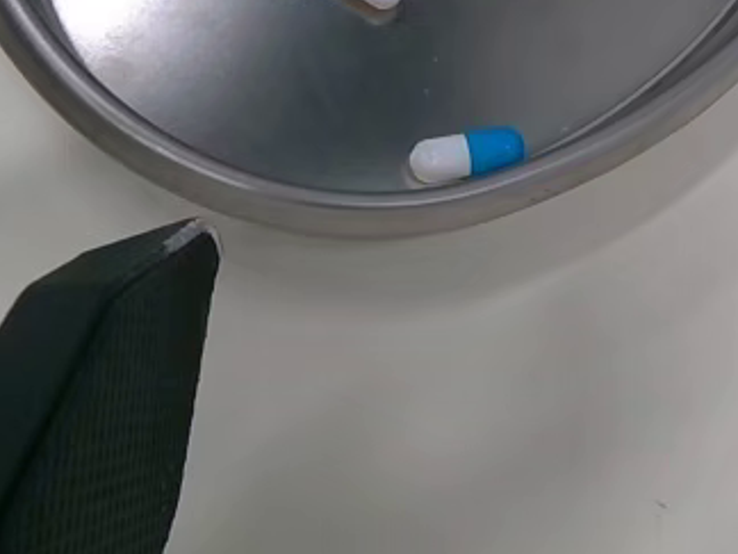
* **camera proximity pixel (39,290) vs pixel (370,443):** Pixel (39,290)
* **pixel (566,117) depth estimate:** 157 mm
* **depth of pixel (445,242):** 153 mm
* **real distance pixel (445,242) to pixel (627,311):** 34 mm
